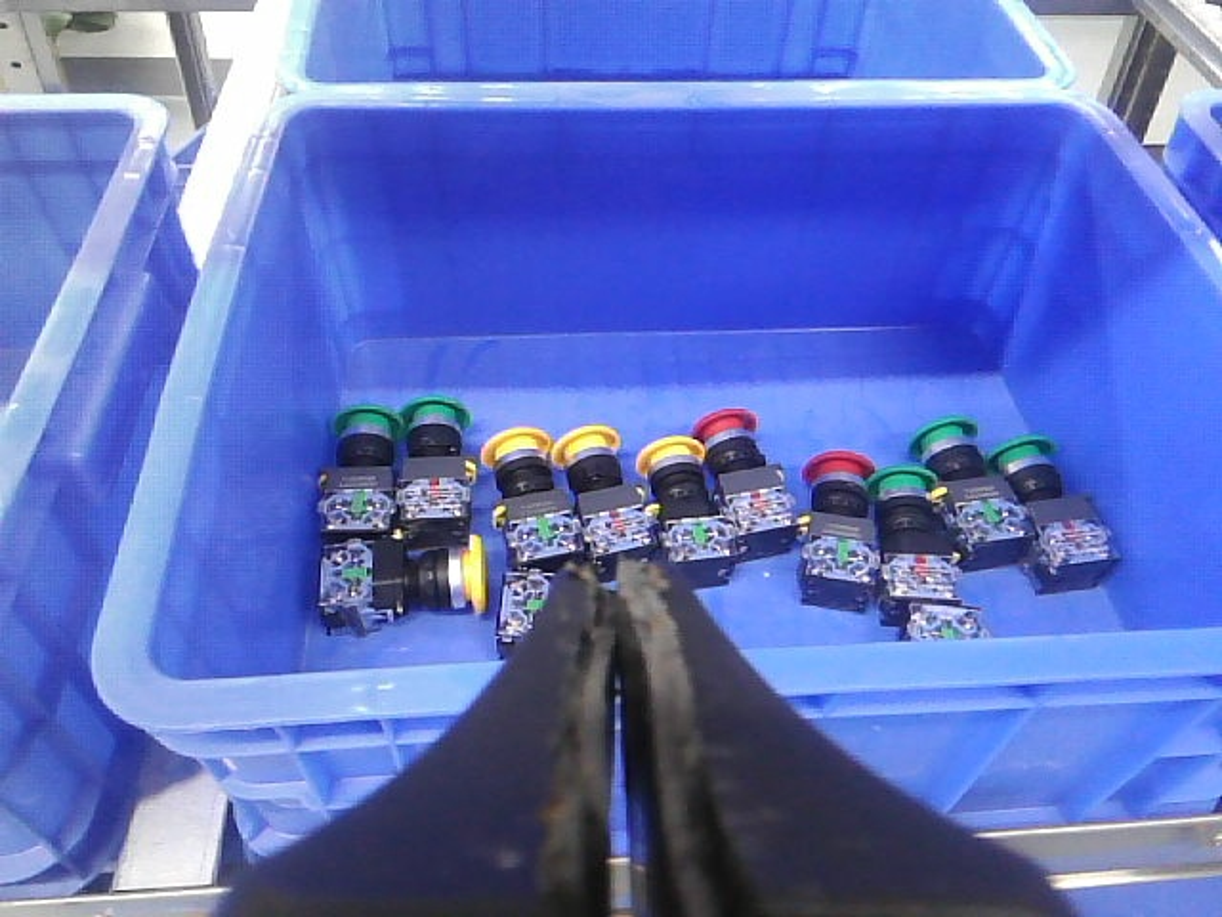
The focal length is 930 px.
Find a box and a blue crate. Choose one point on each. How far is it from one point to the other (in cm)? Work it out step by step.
Box: at (340, 39), depth ~ 58.2 cm
Blue crate: at (100, 272), depth ~ 37.4 cm
Gap in the image plane ~ 17.9 cm
Depth gap = 58.2 - 37.4 = 20.8 cm
Total distance = sqrt(gap in the image plane**2 + depth gap**2) = sqrt(17.9**2 + 20.8**2) = 27.4 cm
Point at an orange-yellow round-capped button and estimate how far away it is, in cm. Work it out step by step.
Position in the image: (520, 438)
Edges: (482, 452), (549, 437)
Size in the image = sqrt((549 - 482)**2 + (452 - 437)**2) = 69 px
Real size ~ 3.6 cm
Distance from the camera = focal length * real size / size in the image = 930 * 3.6 / 69 = 48.5 cm
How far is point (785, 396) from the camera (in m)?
0.557
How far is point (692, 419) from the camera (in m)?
0.543
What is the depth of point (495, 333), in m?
0.576
